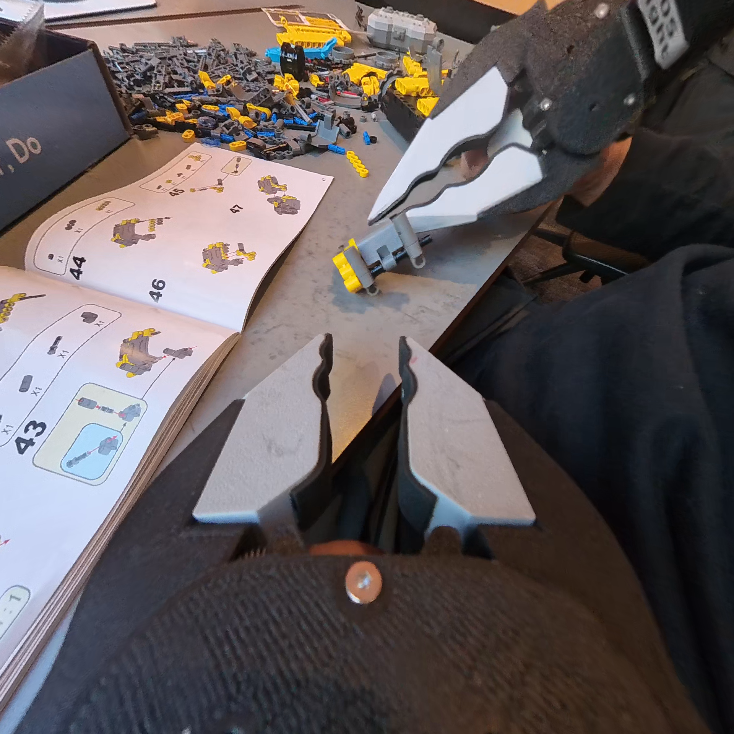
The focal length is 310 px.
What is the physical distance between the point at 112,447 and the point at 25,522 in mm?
33

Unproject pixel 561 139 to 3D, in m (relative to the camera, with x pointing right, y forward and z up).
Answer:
(0.108, 0.170, 0.126)

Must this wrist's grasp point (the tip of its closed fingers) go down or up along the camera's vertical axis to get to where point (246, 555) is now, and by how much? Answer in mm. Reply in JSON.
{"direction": "down", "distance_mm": 52}

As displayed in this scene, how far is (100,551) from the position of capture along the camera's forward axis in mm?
112

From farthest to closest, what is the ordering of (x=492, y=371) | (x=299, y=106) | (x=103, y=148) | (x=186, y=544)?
(x=299, y=106) > (x=103, y=148) > (x=492, y=371) > (x=186, y=544)

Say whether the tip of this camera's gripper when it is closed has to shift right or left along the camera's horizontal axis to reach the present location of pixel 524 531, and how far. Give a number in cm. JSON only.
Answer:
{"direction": "right", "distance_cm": 3.1}

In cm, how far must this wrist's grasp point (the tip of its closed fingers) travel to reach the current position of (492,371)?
7.9

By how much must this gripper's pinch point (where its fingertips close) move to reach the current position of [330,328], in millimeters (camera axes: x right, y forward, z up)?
(-21, 30, 8)

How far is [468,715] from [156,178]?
31.8 cm

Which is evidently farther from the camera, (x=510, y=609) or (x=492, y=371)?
(x=492, y=371)

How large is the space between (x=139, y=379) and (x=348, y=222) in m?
0.179

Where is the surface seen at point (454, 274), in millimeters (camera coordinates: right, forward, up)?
(63, 222, 67)

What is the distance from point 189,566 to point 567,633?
62 mm

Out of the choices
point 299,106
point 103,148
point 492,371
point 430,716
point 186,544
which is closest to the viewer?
point 430,716

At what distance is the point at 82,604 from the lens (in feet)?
0.167

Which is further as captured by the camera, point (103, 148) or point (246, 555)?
point (103, 148)

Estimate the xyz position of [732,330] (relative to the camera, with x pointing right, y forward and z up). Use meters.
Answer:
(0.134, 0.113, 0.014)

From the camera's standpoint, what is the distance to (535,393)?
148 mm

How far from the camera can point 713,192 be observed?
244 millimetres

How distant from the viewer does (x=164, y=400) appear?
130 mm

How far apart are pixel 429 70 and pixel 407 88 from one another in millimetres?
24

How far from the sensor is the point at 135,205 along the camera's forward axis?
0.201 meters

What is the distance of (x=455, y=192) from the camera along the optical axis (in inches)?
7.28

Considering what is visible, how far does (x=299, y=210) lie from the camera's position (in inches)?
9.30

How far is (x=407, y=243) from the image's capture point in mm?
178

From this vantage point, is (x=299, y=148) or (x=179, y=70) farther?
(x=179, y=70)

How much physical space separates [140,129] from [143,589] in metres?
0.351
